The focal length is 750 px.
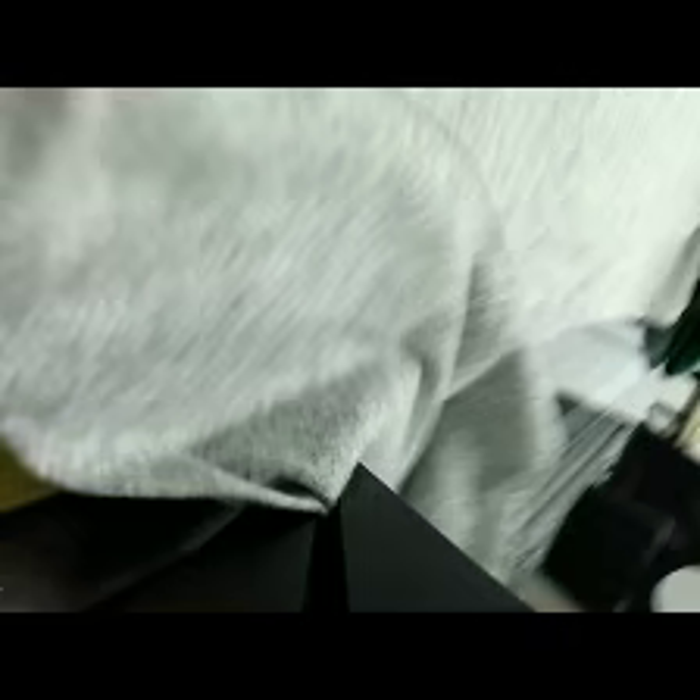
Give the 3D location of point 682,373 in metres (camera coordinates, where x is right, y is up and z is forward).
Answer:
(0.398, -0.013, 0.837)

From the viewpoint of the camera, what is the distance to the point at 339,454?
147 mm

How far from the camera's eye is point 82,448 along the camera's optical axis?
4.50 inches

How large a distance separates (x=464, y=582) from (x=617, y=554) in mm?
542

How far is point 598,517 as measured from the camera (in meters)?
0.619

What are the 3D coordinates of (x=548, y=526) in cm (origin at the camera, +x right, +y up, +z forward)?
(17.4, -13.0, 59.0)

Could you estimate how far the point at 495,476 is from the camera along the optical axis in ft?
0.777

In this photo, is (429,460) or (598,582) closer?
(429,460)

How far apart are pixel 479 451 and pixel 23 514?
0.478 ft

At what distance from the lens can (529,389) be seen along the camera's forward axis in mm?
230

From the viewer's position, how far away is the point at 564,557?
0.615 metres

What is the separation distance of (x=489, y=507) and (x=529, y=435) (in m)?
0.027

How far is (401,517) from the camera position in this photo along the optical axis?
0.448 ft

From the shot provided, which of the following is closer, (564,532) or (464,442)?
(464,442)

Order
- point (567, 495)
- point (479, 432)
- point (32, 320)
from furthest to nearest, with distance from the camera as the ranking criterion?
point (567, 495)
point (479, 432)
point (32, 320)

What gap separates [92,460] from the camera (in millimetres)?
117

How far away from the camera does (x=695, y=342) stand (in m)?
0.824

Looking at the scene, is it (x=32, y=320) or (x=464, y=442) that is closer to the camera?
(x=32, y=320)

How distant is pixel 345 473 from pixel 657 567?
0.549 m

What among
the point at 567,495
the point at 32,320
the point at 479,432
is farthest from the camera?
the point at 567,495

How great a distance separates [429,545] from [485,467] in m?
0.113

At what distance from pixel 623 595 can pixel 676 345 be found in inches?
13.71

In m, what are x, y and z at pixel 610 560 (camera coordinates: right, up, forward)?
(0.228, -0.160, 0.601)
